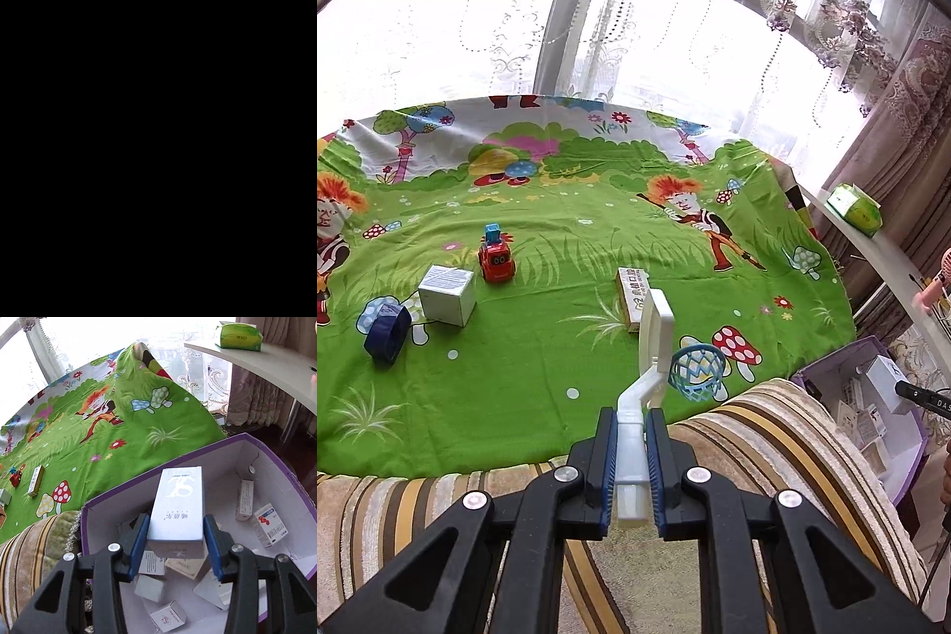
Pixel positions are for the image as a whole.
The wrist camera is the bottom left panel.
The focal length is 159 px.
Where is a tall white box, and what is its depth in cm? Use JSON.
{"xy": [178, 506], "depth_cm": 12.2}
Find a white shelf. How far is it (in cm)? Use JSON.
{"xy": [290, 375], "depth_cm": 21.1}
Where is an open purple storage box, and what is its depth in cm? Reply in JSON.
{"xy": [303, 493], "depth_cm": 17.2}
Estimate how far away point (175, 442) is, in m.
0.26
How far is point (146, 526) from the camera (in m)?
0.11
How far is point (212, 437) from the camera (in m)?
0.26
